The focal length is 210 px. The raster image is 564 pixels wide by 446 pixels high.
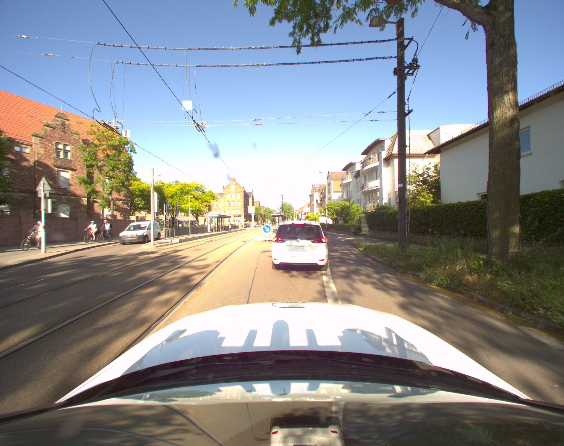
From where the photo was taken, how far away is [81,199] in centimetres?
3229

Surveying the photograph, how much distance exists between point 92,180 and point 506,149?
4675 centimetres

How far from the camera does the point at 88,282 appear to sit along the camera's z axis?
19.3 ft

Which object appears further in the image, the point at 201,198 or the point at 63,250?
the point at 201,198

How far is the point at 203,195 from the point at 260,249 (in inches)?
2058

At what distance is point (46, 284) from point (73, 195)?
36.2m

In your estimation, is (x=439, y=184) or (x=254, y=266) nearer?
(x=254, y=266)

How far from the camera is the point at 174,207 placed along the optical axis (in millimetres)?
52517

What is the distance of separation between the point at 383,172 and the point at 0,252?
31080 mm

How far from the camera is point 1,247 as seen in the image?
13849 millimetres

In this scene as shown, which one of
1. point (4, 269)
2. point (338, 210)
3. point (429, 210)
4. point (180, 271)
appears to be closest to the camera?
point (180, 271)

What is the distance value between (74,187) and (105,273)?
36284mm

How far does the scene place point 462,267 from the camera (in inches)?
187

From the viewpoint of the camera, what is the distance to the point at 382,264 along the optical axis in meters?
7.76

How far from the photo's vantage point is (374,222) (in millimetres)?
17645

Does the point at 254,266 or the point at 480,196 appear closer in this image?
the point at 254,266

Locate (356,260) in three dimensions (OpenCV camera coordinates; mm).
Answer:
(2918, 1594, 8762)

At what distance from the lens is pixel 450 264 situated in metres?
5.41

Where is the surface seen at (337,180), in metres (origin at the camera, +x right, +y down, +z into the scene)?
(12.14, -9.54, 49.71)

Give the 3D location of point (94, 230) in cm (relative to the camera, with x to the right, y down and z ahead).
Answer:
(-1633, 73, 1802)

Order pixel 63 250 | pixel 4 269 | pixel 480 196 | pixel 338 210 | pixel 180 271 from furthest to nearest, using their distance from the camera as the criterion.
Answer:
pixel 338 210 > pixel 480 196 > pixel 63 250 > pixel 4 269 > pixel 180 271

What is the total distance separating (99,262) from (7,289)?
3705 mm

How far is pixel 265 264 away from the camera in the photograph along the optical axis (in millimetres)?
7669
